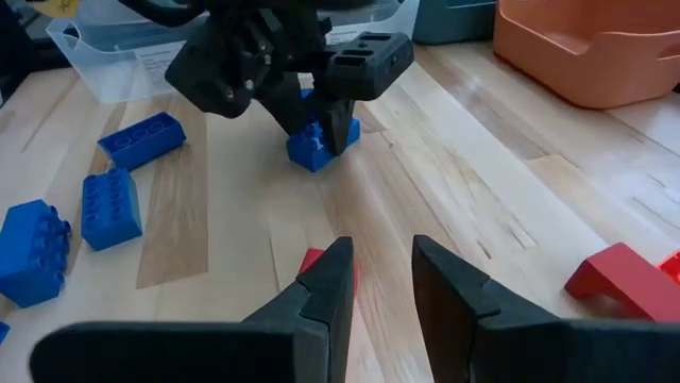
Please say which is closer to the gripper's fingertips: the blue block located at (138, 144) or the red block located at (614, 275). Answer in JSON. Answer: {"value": "red block"}
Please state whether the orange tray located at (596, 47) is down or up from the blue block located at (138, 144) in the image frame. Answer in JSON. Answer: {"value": "up"}
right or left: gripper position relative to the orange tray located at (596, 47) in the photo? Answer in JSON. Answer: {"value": "left"}
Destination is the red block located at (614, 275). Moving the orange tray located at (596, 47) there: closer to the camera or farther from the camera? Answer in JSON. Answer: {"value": "closer"}
